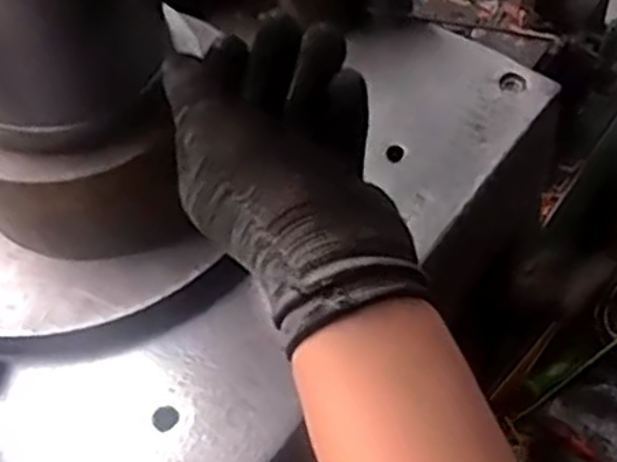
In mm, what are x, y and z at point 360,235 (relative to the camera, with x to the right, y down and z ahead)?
(22, 2, 343)

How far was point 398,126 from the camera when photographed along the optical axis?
0.572 metres

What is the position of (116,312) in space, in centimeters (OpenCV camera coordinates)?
(-10.4, 4.7, 48.4)

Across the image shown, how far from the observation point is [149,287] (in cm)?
49.0

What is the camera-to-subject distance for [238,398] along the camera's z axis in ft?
1.536

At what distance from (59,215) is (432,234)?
8.33 inches

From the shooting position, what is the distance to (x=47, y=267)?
507mm

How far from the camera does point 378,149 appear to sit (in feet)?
1.848

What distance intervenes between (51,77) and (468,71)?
28.5 centimetres

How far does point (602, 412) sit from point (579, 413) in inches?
1.01

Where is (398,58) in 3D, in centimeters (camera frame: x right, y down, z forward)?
(6.6, -12.0, 60.8)

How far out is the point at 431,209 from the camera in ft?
1.736

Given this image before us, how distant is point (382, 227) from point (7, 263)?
10.03 inches

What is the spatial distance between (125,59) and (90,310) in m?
0.135

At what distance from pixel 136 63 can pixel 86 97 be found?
0.104ft

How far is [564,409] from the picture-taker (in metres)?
0.849

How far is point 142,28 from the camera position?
0.471 meters

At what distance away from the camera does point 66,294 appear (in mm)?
494
